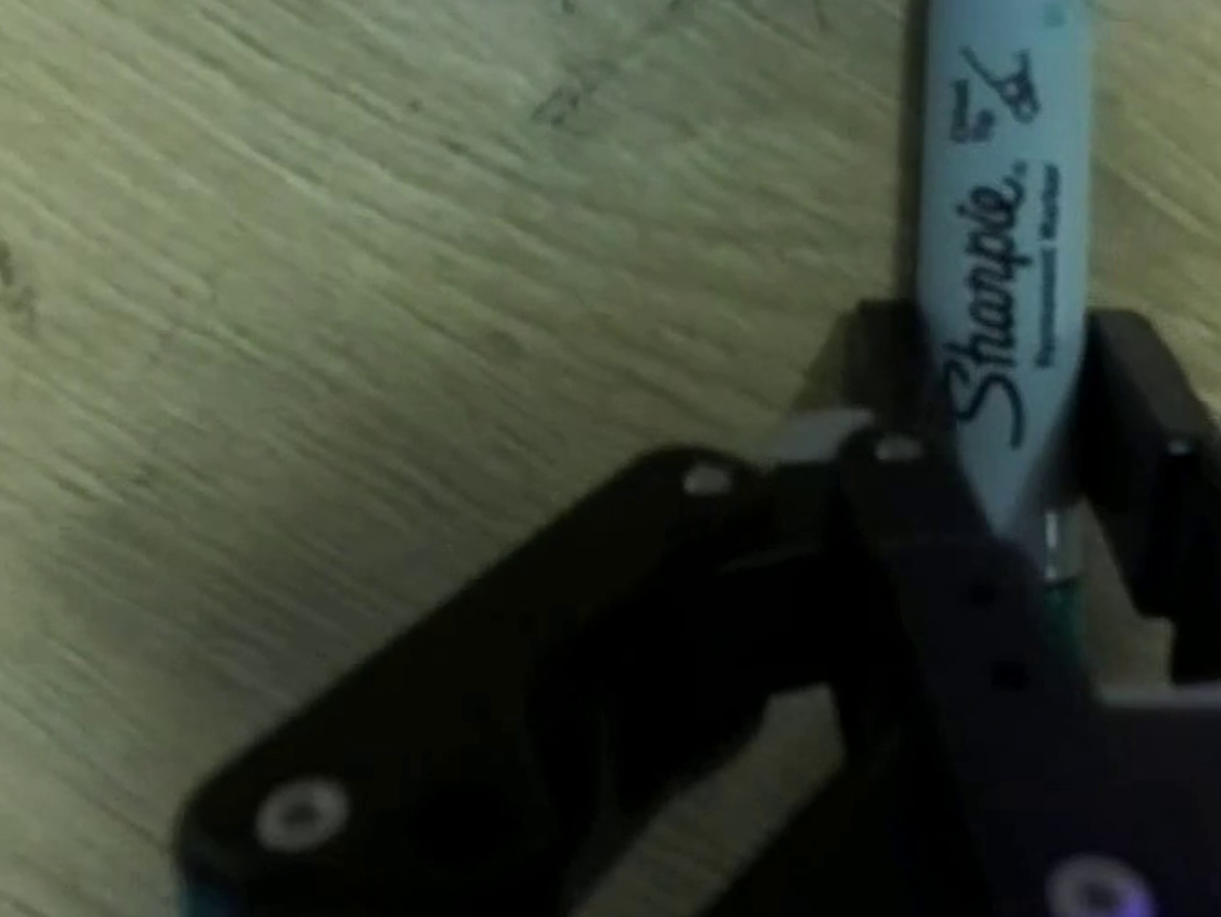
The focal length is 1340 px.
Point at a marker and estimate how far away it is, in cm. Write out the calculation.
Location: (1003, 163)
Edge pixels: (917, 218), (1086, 222)
Span in pixels = √((1086 − 917)² + (222 − 218)²) = 169 px
True span ≈ 2.0 cm
Depth = focal length × true span ÷ span in pixels = 1340 × 2.0 ÷ 169 = 15.9 cm
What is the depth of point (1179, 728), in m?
0.093
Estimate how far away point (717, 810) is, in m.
0.170
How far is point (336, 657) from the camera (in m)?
0.168
